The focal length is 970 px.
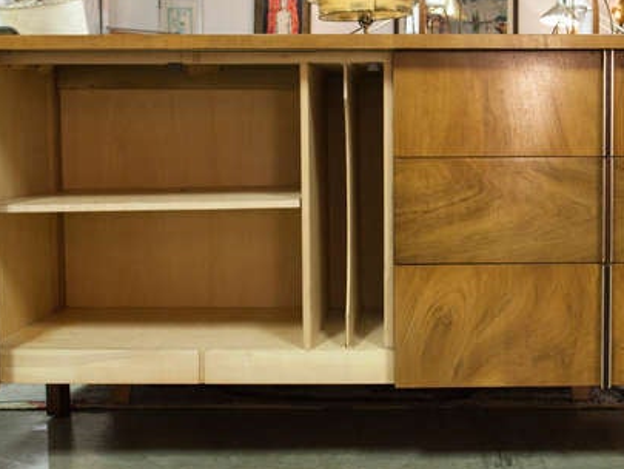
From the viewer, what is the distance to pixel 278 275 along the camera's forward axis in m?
2.33

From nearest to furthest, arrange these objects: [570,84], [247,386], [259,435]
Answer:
[570,84], [259,435], [247,386]

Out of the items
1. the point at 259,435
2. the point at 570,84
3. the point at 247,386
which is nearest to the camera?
the point at 570,84

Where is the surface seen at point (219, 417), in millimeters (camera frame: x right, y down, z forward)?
(-217, 428, 2277)

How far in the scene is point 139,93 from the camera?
2300 millimetres

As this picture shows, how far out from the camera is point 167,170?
2332mm

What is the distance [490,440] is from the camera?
6.83 feet

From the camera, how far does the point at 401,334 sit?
1806 mm

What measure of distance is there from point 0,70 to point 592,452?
55.7 inches

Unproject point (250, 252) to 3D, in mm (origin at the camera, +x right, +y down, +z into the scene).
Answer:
(-148, 42, 2329)

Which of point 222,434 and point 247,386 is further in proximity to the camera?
point 247,386

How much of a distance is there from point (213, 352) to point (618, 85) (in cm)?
89

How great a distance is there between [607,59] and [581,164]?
19cm

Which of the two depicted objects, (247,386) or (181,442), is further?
(247,386)

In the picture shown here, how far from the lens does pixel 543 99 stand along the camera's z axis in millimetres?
1778

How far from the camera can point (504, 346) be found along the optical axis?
1.81 m

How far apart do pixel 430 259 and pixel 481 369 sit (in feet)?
0.74

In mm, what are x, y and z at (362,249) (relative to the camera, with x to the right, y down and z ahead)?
(123, 36, 2366)

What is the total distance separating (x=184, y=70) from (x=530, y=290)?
0.97 meters

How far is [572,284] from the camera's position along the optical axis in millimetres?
1799

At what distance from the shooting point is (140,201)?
1.87 meters

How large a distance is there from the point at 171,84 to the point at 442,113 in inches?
30.3

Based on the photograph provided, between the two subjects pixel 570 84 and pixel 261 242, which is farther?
pixel 261 242
